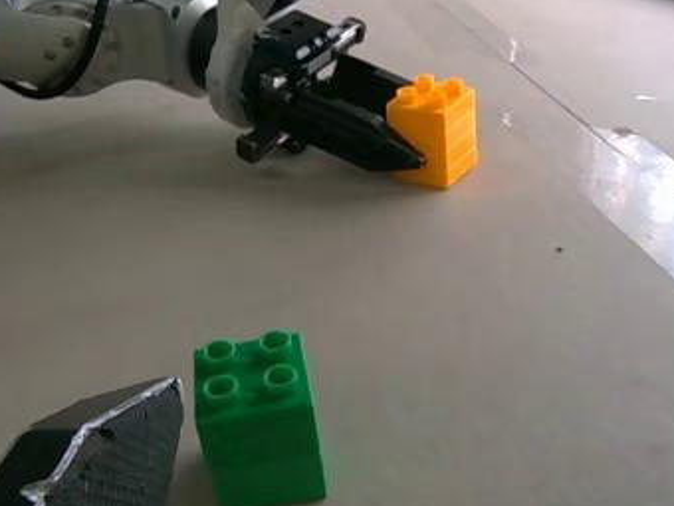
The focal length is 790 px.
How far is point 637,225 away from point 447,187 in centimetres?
8.7

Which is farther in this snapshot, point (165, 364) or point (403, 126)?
point (403, 126)

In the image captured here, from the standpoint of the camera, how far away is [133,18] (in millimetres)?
398

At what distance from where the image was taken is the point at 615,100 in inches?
16.70

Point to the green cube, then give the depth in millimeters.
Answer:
[258, 419], 202 millimeters

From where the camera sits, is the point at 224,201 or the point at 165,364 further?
the point at 224,201

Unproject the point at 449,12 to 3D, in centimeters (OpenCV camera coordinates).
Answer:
(8.3, -17.6, 58.3)

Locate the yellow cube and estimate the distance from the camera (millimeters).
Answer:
(437, 127), 351 millimeters

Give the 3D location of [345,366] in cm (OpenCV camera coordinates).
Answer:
(0.3, 3.9, 26.4)

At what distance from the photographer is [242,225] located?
1.148 ft

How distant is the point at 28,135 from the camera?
455mm

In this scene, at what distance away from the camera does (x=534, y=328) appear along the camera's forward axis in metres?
0.269

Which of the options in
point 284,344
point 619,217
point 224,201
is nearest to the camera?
point 284,344

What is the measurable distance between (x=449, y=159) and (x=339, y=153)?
51 millimetres

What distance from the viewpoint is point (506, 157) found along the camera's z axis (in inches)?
14.89

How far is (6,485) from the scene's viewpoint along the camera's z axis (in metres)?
0.072

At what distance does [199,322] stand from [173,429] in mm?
192

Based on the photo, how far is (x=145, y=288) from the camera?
315 millimetres

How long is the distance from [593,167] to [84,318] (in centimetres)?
23.3
